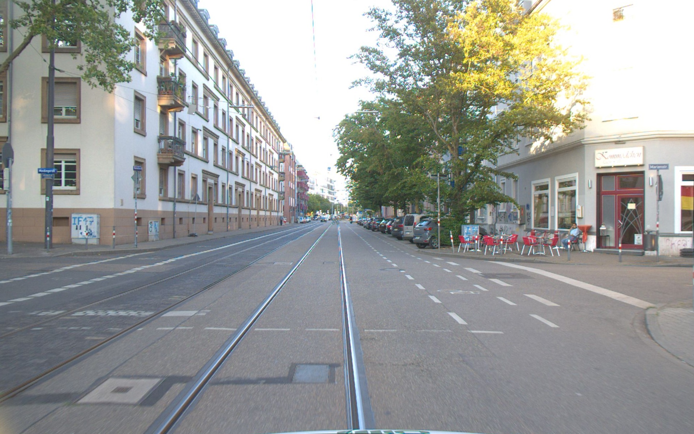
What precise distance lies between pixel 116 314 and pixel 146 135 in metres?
24.2

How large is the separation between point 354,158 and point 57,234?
3616 centimetres

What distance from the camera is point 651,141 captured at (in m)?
23.3

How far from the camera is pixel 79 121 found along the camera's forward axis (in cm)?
2716

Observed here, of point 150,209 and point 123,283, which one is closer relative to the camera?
point 123,283

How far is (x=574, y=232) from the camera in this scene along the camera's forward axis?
2510 centimetres

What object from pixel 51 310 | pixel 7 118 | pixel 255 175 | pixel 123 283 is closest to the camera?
pixel 51 310

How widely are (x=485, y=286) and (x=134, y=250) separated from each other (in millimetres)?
17439

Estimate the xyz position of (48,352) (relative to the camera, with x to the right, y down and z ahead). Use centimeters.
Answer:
(-346, 151, 664)

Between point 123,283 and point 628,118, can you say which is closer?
point 123,283

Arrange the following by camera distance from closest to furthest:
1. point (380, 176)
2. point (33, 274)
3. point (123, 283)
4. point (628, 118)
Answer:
point (123, 283) → point (33, 274) → point (628, 118) → point (380, 176)

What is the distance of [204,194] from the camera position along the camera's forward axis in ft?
151

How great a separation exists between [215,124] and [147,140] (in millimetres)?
19005

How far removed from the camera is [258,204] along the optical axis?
7724 centimetres

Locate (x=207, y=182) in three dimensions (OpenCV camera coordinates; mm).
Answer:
(-11590, -2331, 46635)

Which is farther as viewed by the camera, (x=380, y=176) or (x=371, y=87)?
(x=380, y=176)

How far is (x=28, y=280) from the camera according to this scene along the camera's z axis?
1384cm

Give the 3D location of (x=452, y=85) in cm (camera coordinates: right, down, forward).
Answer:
(405, -497, 2380)

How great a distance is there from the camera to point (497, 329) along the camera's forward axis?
8.17 meters

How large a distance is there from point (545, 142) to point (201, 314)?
24931mm

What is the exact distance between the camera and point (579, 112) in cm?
2590

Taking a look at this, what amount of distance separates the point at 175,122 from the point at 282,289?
27.7 meters

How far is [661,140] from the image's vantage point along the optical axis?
23.1 metres
